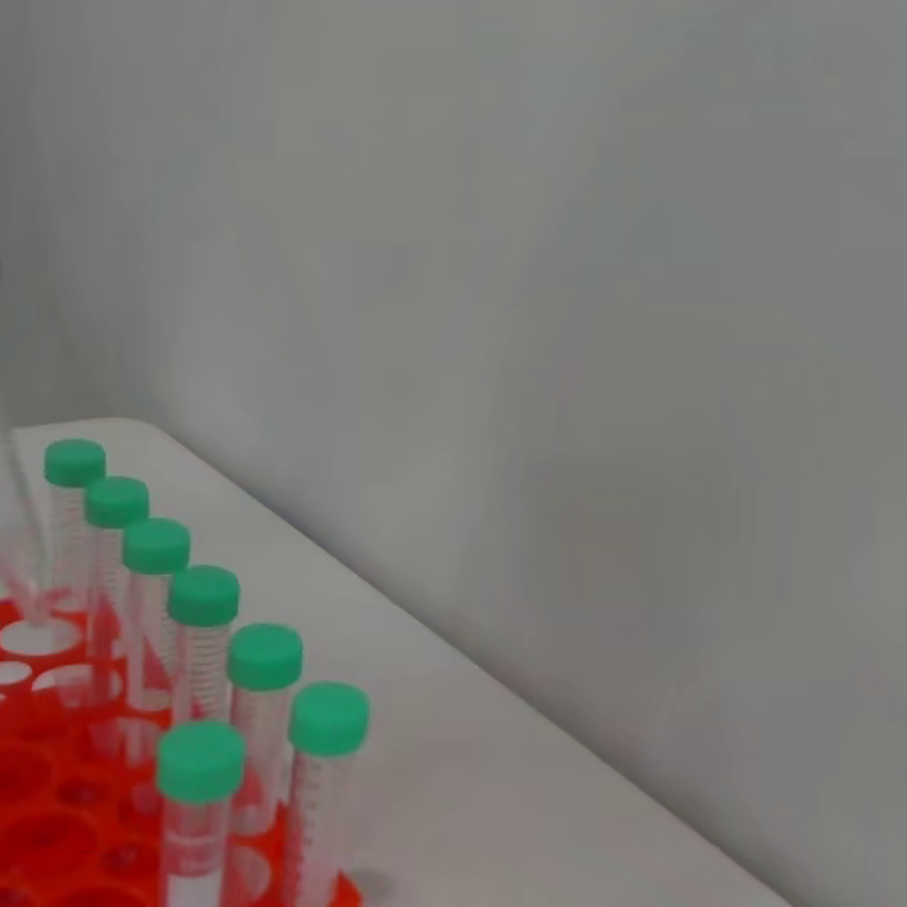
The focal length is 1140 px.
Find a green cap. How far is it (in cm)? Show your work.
Location: (327, 726)
Edges: (291, 719), (367, 719)
Size in pixels = 367 - 291 = 76 px
True size ≈ 1.8 cm
Depth = focal length · true size / size in pixels = 1140 · 1.8 / 76 = 27.0 cm
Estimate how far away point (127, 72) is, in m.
0.65
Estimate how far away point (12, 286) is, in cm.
79.8
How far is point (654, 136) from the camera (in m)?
0.42
